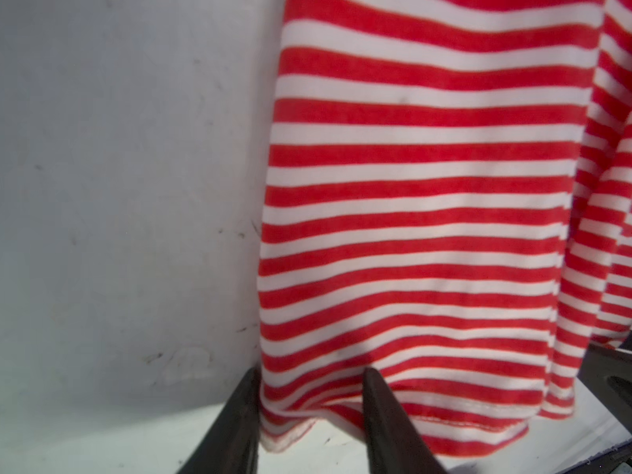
[request] Is the spot at pixel (497, 53) further back in the scene than the spot at pixel (516, 376)?
[reply] nope
[request] Work out how far the spot at pixel (189, 243) is from the spot at pixel (188, 310). (in cm) Answer in a sentence.
[reply] The straight-line distance between the spot at pixel (189, 243) and the spot at pixel (188, 310) is 2.0 centimeters.
[request] Tell me the distance between the camera and the spot at pixel (145, 377). (in cm) Answer in a sentence.
[reply] The distance between the lens and the spot at pixel (145, 377) is 8.0 centimeters.
[request] Would you say the spot at pixel (316, 364) lies more than 4 centimeters from where the camera is?
[reply] yep
[request] Need depth of the spot at pixel (117, 393) from the camera. (in cm) Answer in a sentence.
[reply] The z-distance from the camera to the spot at pixel (117, 393) is 7.9 centimeters.
[request] The spot at pixel (188, 310): more than 5 centimeters from the lens or not?
[reply] yep
[request] How far does the camera sit from the spot at pixel (189, 243)? (in cm) Answer in a sentence.
[reply] The depth of the spot at pixel (189, 243) is 7.1 centimeters.
